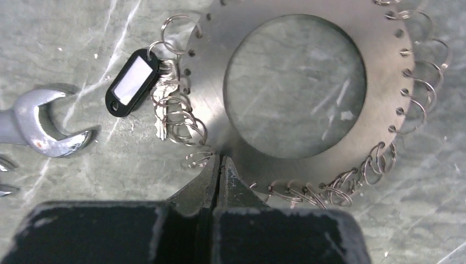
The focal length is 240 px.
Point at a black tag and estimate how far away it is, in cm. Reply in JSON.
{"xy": [136, 78], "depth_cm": 14.9}
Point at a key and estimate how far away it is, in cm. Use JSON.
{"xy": [162, 90], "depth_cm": 15.3}
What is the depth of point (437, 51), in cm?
13.9
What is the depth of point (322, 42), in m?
0.141
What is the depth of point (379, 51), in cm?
13.8
